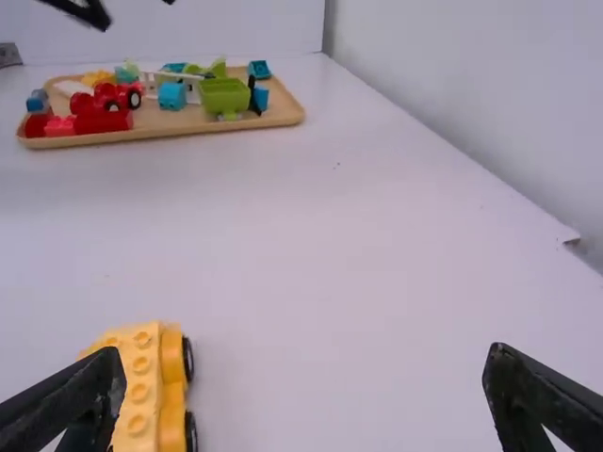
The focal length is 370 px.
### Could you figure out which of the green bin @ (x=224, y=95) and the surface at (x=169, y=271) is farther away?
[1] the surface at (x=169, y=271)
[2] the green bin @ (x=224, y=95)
2

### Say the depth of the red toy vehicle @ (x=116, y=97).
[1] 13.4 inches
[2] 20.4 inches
2

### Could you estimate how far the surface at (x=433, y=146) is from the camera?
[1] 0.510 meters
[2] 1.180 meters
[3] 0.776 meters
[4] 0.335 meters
1

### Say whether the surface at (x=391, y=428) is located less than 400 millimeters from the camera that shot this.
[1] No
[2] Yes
2

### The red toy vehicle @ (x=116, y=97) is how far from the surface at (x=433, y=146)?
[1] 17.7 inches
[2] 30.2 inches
1

